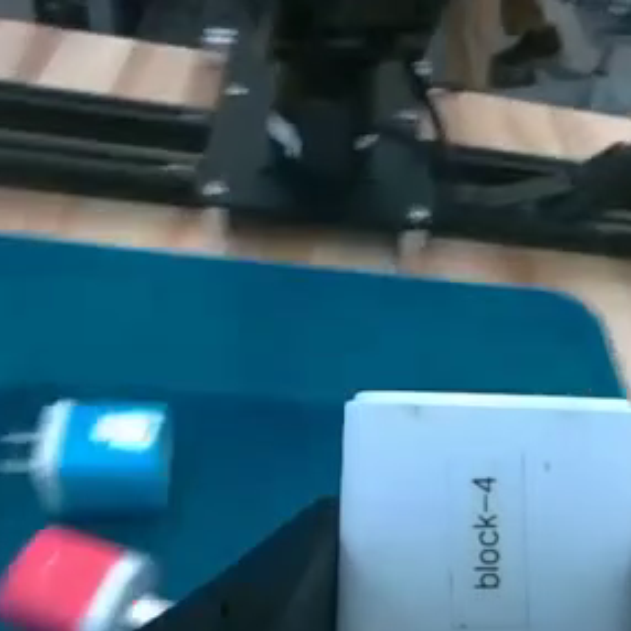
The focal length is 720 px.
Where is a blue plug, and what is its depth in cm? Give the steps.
Pixel: (98, 462)
Endpoints: (83, 402), (83, 515)
Size in pixels = 515 − 402 = 113 px
Actual size ≈ 4.1 cm
Depth = focal length × actual size ÷ size in pixels = 720 × 4.1 ÷ 113 = 26.1 cm
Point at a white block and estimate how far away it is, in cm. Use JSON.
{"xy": [490, 477], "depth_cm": 9.2}
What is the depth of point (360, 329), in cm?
29.9
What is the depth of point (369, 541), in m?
0.091
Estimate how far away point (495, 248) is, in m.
0.437
